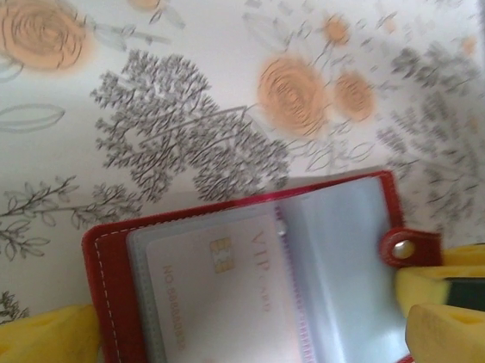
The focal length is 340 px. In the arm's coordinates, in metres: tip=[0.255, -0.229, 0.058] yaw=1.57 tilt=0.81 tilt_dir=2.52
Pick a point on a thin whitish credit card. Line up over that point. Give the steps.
Thin whitish credit card: at (220, 280)
Spot straight below the gripper: (222, 305)
Error right in the image ≈ -0.001 m
Error up in the image ≈ 0.009 m
Image right, in the arm's axes = (cos(yaw), sin(yaw)) = (cos(1.57), sin(1.57)) = (0.001, 1.000)
Image up, in the arm's axes = (-sin(yaw), cos(yaw)) = (-1.000, 0.001)
Move = error right × image right + error up × image up = -0.001 × (0.001, 1.000) + 0.009 × (-1.000, 0.001) = (-0.009, -0.001) m
Target = tip + move = (0.255, -0.229) + (-0.009, -0.001) = (0.246, -0.230) m
Distance to move = √((-0.009)² + (-0.001)²) = 0.009 m
Lined up already (within 0.02 m)? 0.009 < 0.02, so yes
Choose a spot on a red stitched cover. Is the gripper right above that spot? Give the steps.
Red stitched cover: at (104, 243)
Spot straight below the gripper: (222, 305)
Error right in the image ≈ -0.039 m
Error up in the image ≈ 0.022 m
Image right, in the arm's axes = (cos(yaw), sin(yaw)) = (cos(1.57), sin(1.57)) = (0.001, 1.000)
Image up, in the arm's axes = (-sin(yaw), cos(yaw)) = (-1.000, 0.001)
Move = error right × image right + error up × image up = -0.039 × (0.001, 1.000) + 0.022 × (-1.000, 0.001) = (-0.022, -0.039) m
Target = tip + move = (0.255, -0.229) + (-0.022, -0.039) = (0.233, -0.268) m
Distance to move = √((-0.022)² + (-0.039)²) = 0.045 m
Lined up (within 0.02 m)? 0.045 ≥ 0.02, so no
